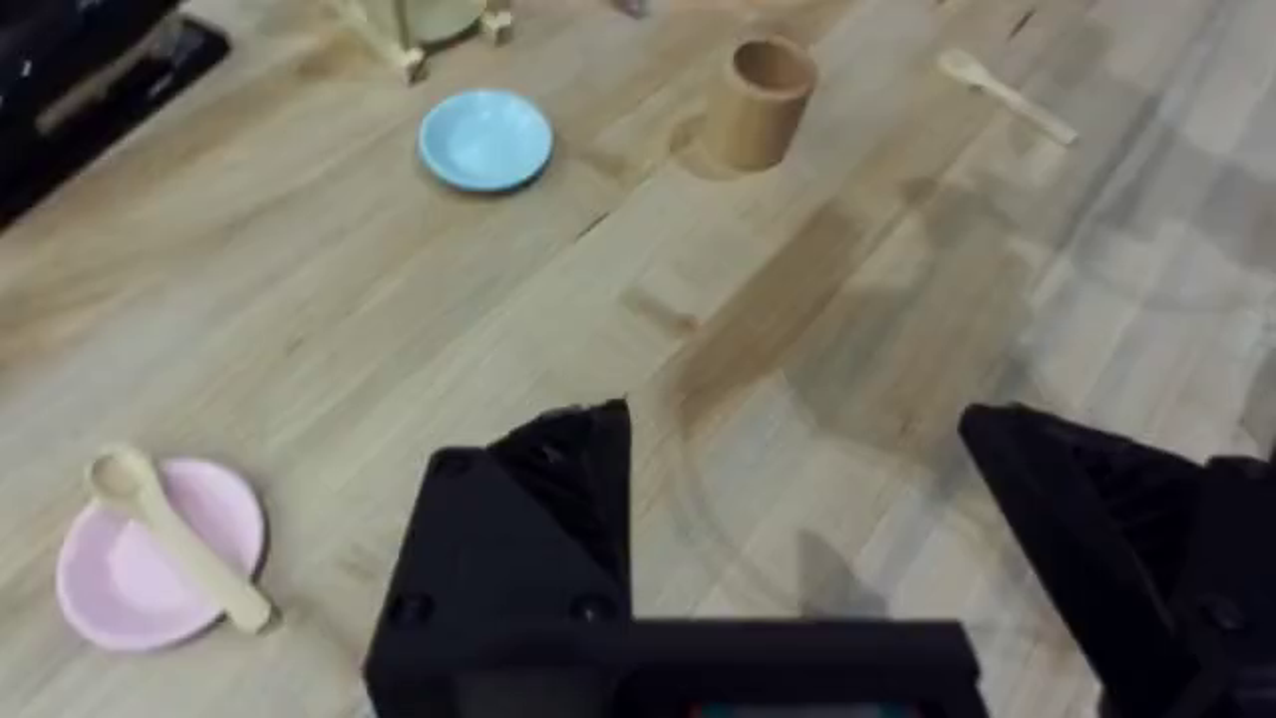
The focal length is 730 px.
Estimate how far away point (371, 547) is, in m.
0.330
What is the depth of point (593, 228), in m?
0.433
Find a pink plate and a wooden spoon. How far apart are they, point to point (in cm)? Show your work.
Pink plate: pixel (146, 575), depth: about 30.9 cm
Wooden spoon: pixel (178, 537), depth: about 31.0 cm
Difference across the image: about 2.1 cm
Depth difference = 31.0 - 30.9 = 0.1 cm
Distance = sqrt(difference across the image^2 + depth difference^2) = sqrt(2.1^2 + 0.1^2) = 2.1 cm
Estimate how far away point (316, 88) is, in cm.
45.8
